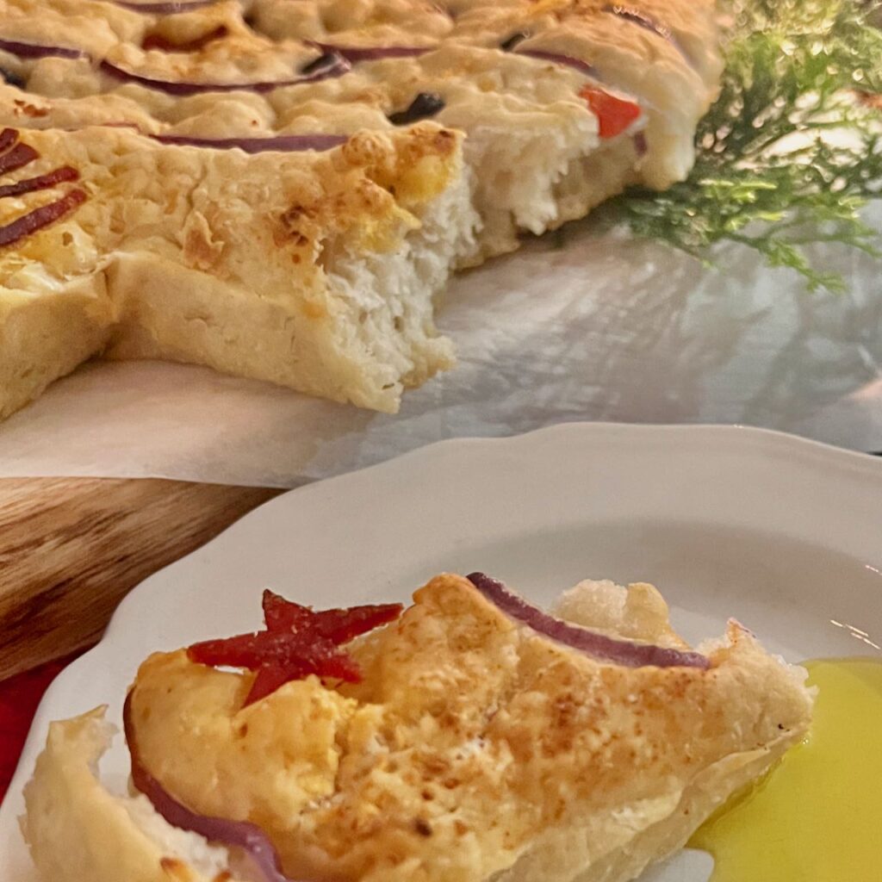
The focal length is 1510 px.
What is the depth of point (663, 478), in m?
0.280
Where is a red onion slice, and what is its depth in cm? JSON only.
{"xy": [220, 86], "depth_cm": 32.8}
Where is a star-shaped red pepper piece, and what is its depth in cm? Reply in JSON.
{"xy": [295, 644], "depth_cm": 23.6}
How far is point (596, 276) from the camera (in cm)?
32.2
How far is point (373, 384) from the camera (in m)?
0.288
